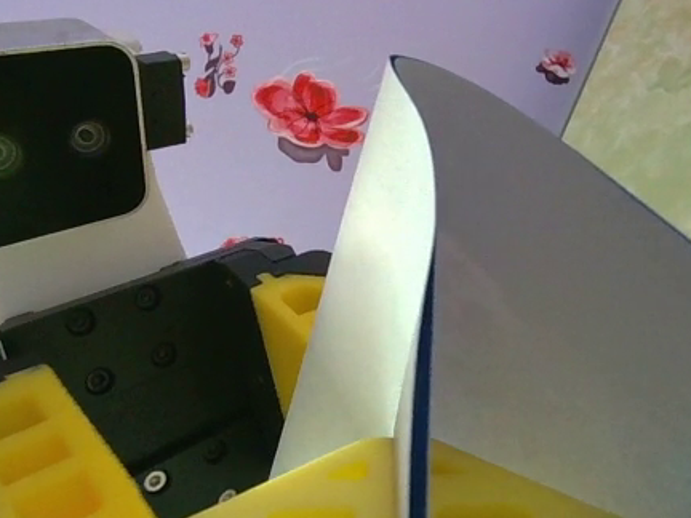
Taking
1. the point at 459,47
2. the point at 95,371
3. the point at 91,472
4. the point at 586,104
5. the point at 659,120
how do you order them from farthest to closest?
the point at 459,47
the point at 586,104
the point at 659,120
the point at 95,371
the point at 91,472

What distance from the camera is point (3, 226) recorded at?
0.450 ft

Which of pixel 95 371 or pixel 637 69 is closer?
pixel 95 371

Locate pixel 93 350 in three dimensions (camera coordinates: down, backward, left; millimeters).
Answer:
(21, -146, 57)

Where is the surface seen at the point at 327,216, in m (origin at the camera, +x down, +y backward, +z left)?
(-0.046, -0.673, 0.019)

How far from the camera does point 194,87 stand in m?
0.613

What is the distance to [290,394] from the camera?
151 mm

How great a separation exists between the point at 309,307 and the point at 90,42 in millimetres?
75

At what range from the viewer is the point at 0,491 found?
99 mm

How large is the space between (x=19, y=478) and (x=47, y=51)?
80mm

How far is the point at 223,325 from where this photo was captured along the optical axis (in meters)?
0.164

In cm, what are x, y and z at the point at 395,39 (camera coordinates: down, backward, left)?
(-22.7, -62.9, -5.2)

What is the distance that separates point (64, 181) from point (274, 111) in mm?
509

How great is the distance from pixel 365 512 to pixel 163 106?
11.6 centimetres

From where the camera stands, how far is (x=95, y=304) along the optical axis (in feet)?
0.477

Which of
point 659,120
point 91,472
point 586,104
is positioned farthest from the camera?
point 586,104

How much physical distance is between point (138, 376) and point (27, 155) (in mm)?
56

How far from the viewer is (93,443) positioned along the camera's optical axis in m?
0.107

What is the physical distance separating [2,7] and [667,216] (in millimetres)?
591

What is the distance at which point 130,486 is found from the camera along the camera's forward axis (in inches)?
3.95

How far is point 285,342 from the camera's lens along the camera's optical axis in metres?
0.143

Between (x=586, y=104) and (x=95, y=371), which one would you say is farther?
(x=586, y=104)

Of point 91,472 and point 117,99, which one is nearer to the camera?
point 91,472
